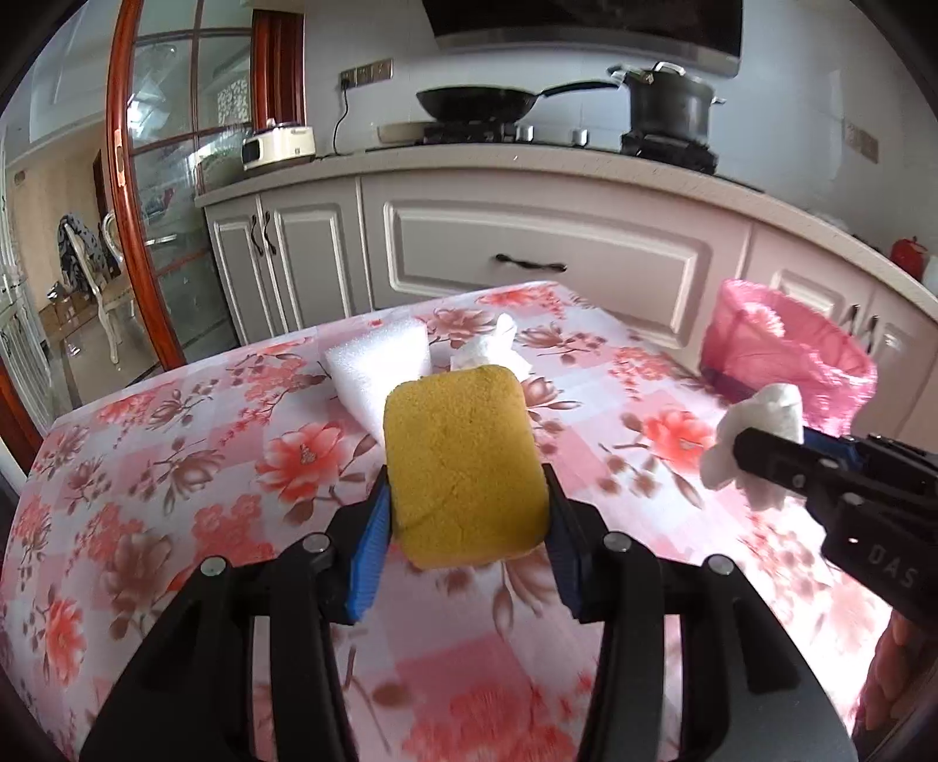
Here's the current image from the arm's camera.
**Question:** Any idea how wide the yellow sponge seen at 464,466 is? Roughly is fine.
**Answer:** The yellow sponge seen at 464,466: about 5 centimeters.

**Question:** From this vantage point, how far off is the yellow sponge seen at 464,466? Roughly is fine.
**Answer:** 11 centimeters or so.

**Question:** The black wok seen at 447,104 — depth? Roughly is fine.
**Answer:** I'd estimate 64 centimeters.

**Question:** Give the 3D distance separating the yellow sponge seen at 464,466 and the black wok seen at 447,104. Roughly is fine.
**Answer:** I get 86 centimeters.

